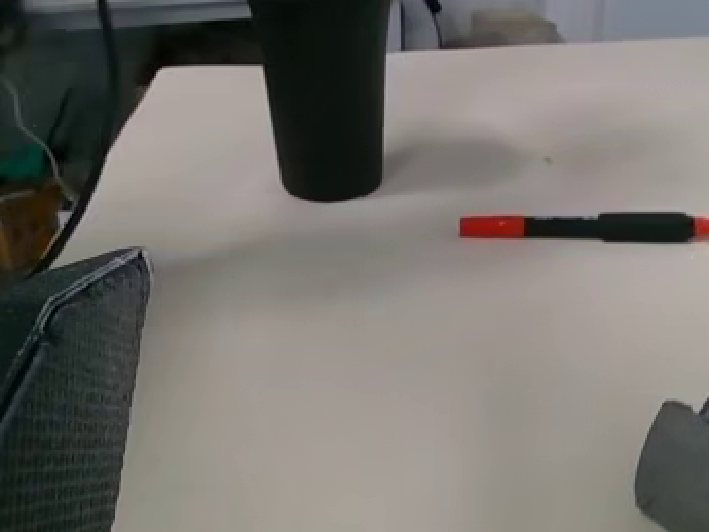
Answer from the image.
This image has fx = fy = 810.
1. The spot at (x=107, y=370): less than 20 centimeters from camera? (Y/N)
Y.
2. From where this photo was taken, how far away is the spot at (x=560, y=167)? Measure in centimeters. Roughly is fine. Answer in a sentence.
Measured from the camera, the spot at (x=560, y=167) is 47 centimeters away.
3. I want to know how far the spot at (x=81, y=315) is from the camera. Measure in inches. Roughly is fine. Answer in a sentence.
Looking through the camera, the spot at (x=81, y=315) is about 3 inches away.
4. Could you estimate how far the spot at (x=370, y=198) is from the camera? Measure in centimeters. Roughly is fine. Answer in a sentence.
From the viewpoint of this photo, the spot at (x=370, y=198) is 45 centimeters away.
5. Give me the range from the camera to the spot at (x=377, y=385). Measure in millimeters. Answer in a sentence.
From the lens, the spot at (x=377, y=385) is about 301 millimeters away.
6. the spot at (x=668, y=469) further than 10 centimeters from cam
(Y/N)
Y.
